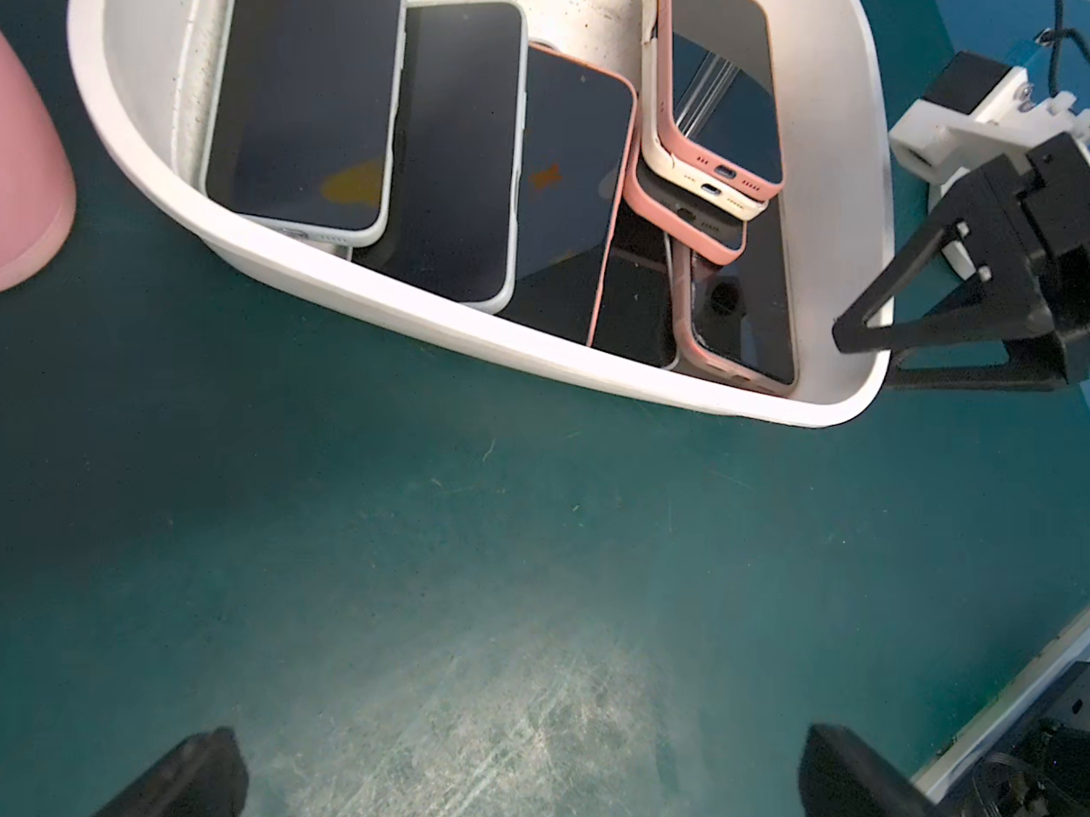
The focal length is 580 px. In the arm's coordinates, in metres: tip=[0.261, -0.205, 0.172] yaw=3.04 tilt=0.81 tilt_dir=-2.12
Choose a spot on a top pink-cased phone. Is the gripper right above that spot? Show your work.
Top pink-cased phone: at (757, 187)
Going straight down, the gripper lands at: (360, 623)
Error right in the picture ≈ 0.177 m
Error up in the picture ≈ 0.196 m
Picture right, in the arm's axes = (cos(yaw), sin(yaw)) = (cos(3.04), sin(3.04)) = (-0.995, 0.101)
Picture up, in the arm's axes = (-sin(yaw), cos(yaw)) = (-0.101, -0.995)
Move = error right × picture right + error up × picture up = 0.177 × (-0.995, 0.101) + 0.196 × (-0.101, -0.995) = (-0.196, -0.177) m
Target = tip + move = (0.261, -0.205) + (-0.196, -0.177) = (0.065, -0.382) m
Length of the move = √((-0.196)² + (-0.177)²) = 0.264 m
Lined up (within 0.02 m)? 0.264 ≥ 0.02, so no
